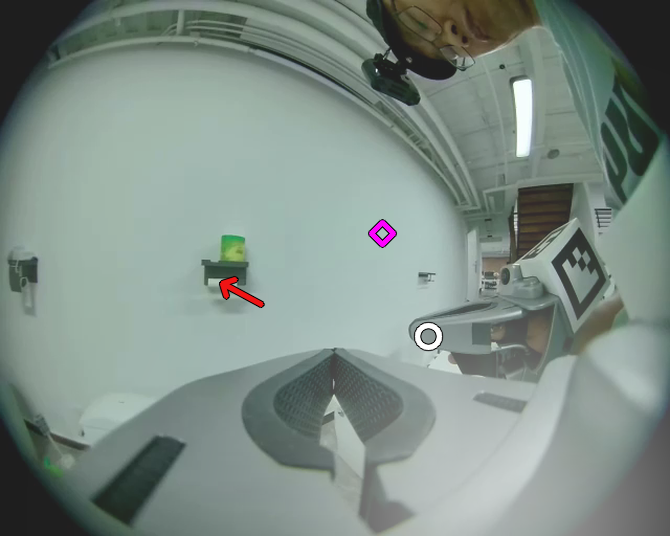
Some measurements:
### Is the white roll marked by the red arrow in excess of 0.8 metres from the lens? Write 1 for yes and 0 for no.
0

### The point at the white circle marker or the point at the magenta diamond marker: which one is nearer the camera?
the point at the white circle marker

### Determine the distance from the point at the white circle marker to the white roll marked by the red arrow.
0.603 metres

